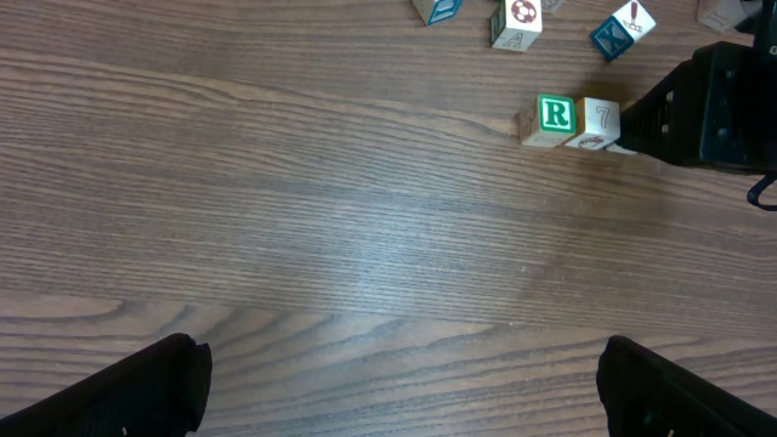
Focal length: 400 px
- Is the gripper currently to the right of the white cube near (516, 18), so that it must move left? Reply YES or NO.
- NO
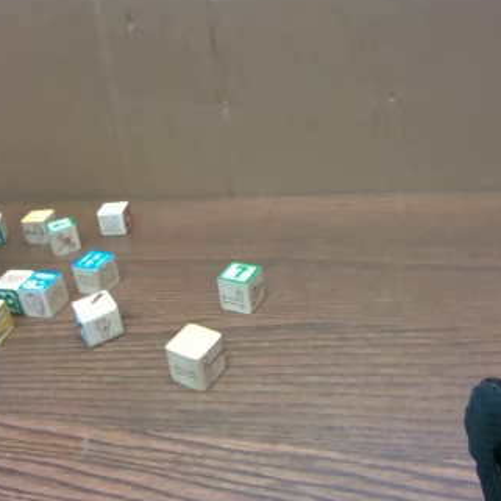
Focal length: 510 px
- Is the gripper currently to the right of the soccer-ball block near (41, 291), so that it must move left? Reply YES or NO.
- YES
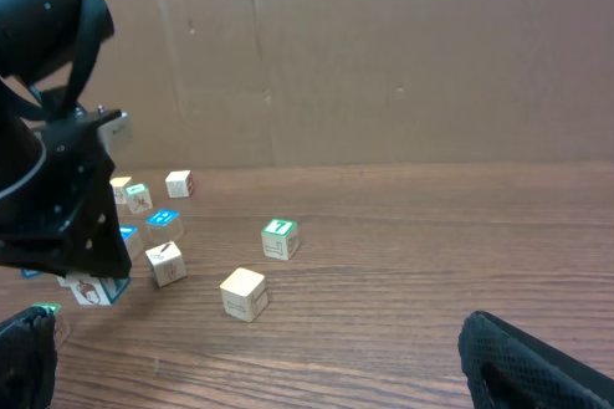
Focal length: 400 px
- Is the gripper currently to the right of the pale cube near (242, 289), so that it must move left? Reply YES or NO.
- YES
